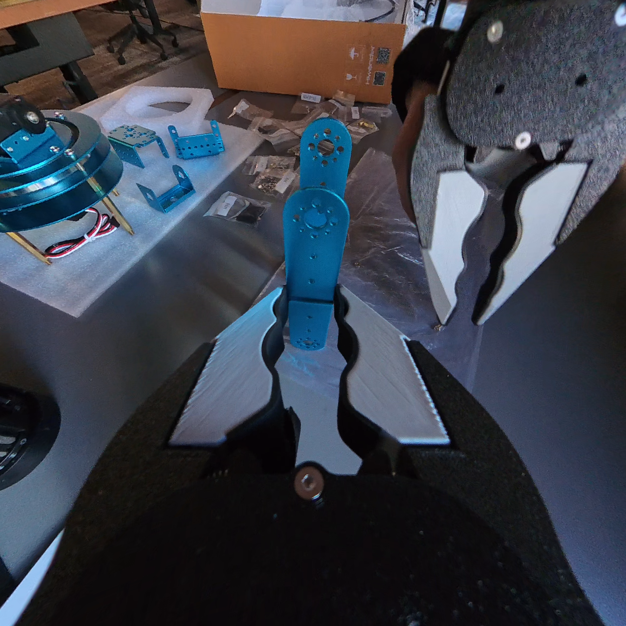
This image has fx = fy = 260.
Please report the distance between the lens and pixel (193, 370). ~0.082 m
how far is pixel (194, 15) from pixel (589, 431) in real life ~5.080 m
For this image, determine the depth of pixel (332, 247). ~0.111 m
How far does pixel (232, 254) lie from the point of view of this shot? ~0.247 m
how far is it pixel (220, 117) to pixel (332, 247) ~0.403 m
